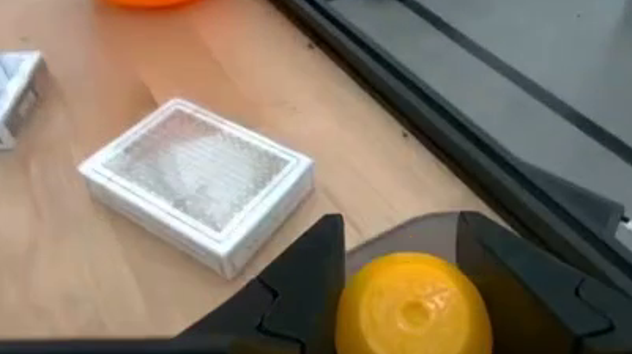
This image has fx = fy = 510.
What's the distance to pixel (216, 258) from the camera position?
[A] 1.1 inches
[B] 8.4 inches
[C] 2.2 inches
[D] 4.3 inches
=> [B]
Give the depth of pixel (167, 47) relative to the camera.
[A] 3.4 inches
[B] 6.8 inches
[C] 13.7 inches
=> [C]
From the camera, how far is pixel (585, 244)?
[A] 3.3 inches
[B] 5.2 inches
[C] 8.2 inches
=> [C]
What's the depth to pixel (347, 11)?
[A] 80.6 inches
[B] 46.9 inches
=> [A]
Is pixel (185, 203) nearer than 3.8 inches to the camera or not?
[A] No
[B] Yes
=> [A]
